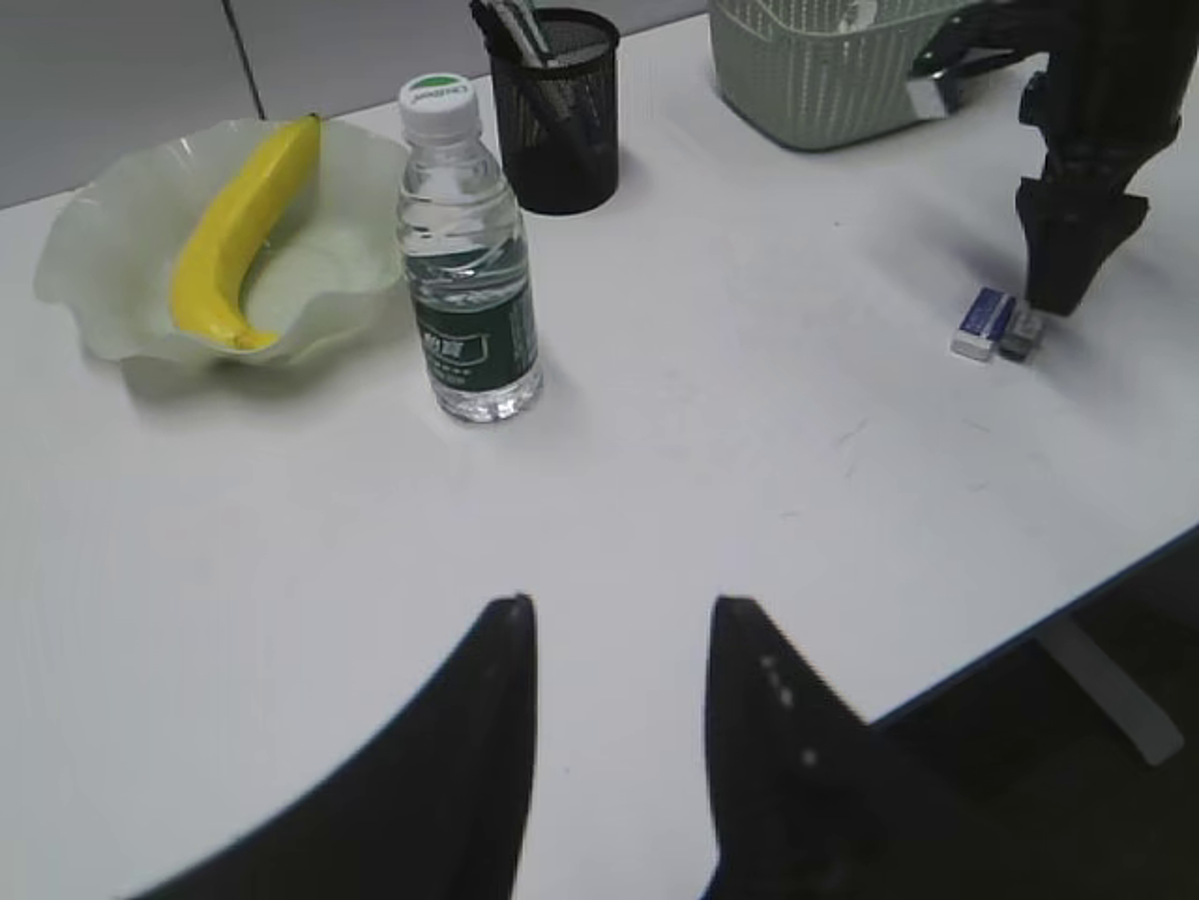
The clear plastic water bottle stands 17.1 cm high.
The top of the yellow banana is 5.5 cm above the table.
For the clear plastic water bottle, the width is 5.4 cm.
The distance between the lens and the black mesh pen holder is 55.9 cm.
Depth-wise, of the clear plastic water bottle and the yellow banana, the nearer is the clear plastic water bottle.
